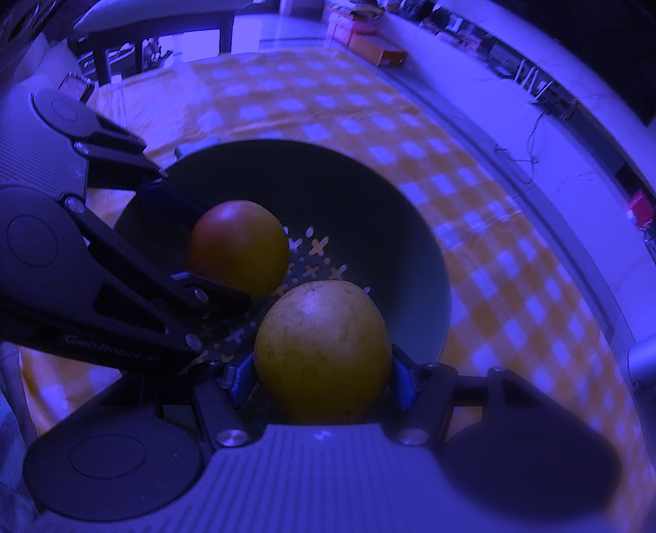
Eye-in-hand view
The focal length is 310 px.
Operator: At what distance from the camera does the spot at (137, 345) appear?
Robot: Approx. 2.9 in.
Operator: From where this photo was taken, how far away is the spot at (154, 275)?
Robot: Approx. 3.8 in.
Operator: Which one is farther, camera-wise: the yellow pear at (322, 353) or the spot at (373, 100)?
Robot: The spot at (373, 100).
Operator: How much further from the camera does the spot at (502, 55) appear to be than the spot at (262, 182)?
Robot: Approx. 37.7 in.
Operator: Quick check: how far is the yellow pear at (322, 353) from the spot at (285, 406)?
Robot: Approx. 1.1 in.
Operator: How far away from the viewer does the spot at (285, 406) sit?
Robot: Approx. 4.2 in.
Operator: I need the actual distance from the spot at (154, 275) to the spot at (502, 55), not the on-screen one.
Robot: Approx. 77.1 in.
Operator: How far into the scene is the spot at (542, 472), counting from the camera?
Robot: Approx. 1.5 in.
